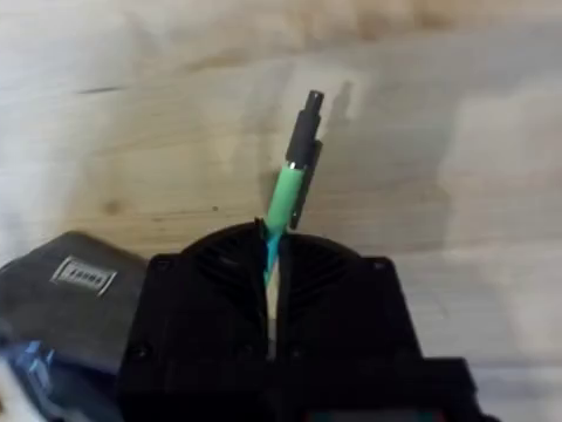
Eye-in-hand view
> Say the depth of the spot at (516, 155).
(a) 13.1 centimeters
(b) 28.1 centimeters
(b)
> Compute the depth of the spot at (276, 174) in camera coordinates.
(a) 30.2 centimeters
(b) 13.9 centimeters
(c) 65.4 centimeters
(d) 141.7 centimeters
(a)
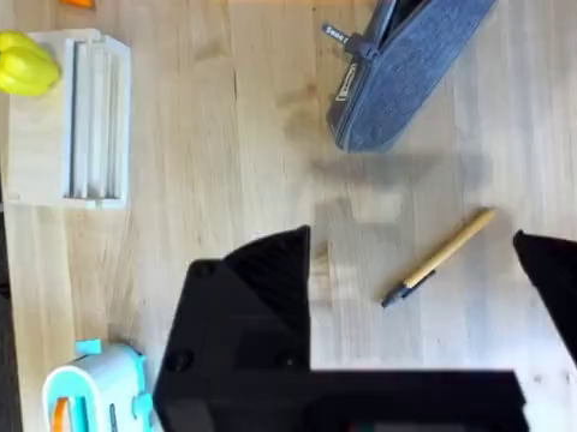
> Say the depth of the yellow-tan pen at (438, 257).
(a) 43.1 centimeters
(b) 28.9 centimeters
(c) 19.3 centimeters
(a)
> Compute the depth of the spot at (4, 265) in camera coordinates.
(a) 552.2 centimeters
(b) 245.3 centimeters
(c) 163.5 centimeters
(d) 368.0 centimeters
(c)
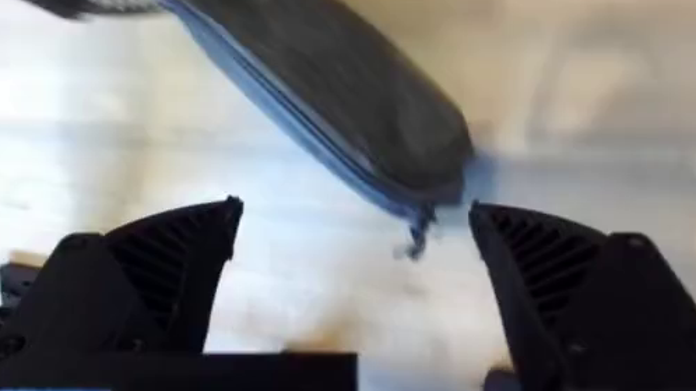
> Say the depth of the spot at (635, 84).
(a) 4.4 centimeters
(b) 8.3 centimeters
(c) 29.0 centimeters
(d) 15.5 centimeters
(c)
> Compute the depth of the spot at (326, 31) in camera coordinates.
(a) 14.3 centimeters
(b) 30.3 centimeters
(b)
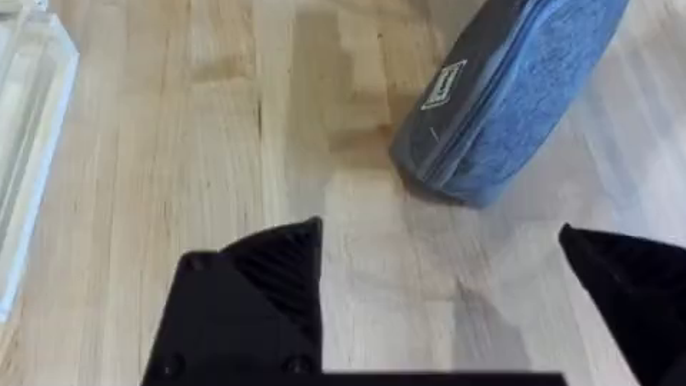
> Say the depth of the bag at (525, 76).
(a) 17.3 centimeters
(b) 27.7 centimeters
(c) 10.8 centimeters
(b)
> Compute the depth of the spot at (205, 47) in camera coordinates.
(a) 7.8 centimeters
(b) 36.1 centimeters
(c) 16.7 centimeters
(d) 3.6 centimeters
(b)
